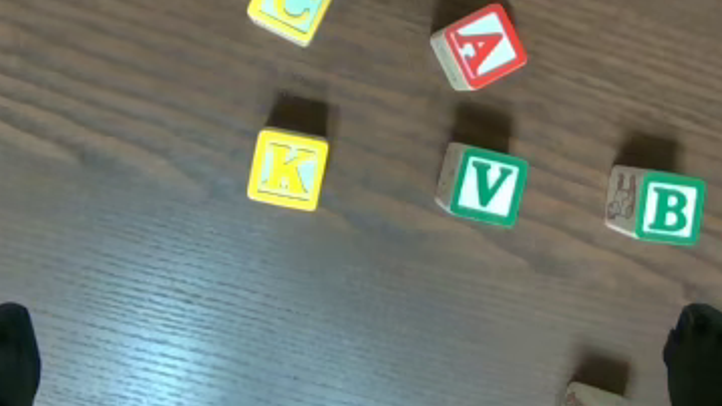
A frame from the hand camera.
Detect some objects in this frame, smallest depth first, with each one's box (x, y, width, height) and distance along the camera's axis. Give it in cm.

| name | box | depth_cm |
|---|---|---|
| yellow letter block | [247, 129, 81, 82] | 27.8 |
| green letter block | [436, 143, 91, 84] | 28.3 |
| green letter block | [636, 171, 70, 74] | 29.0 |

